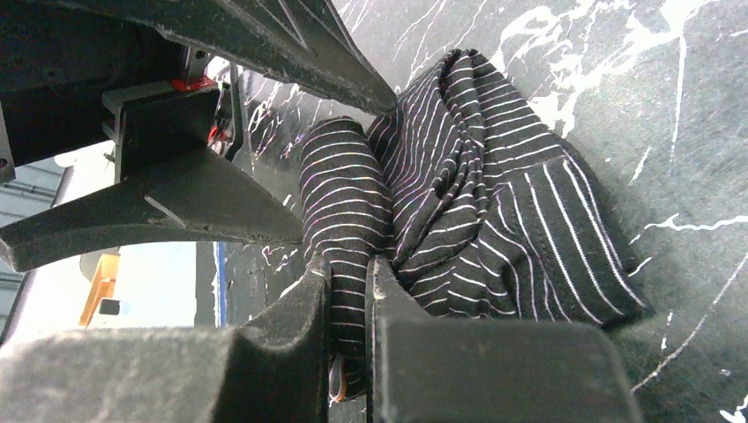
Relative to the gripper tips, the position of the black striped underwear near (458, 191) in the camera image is higher.
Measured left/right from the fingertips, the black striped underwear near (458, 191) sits 0.034m right.
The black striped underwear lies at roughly 0.120m from the camera.
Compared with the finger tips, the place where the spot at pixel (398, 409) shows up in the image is lower.
